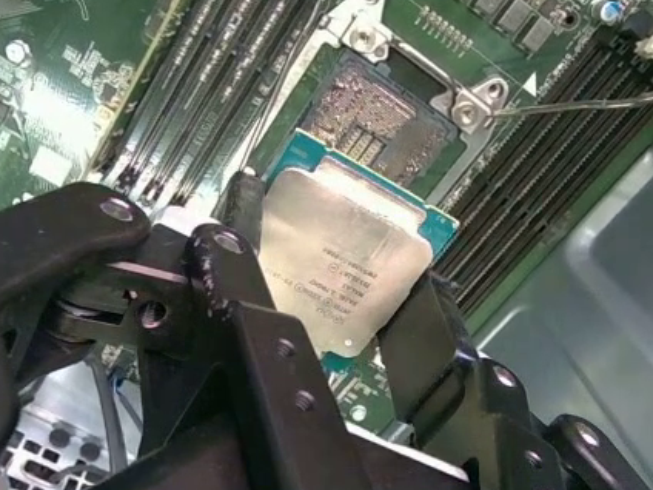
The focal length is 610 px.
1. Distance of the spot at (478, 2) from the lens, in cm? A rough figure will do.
21
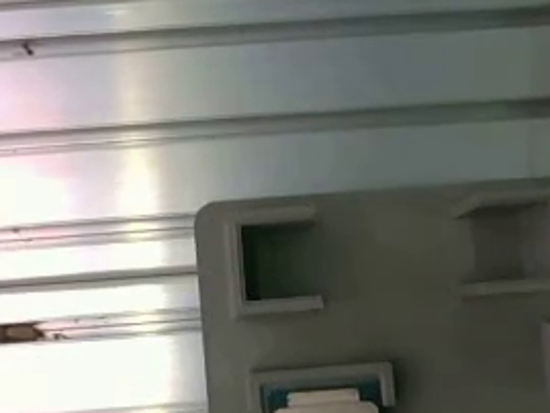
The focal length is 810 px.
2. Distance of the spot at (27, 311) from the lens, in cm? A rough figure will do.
34
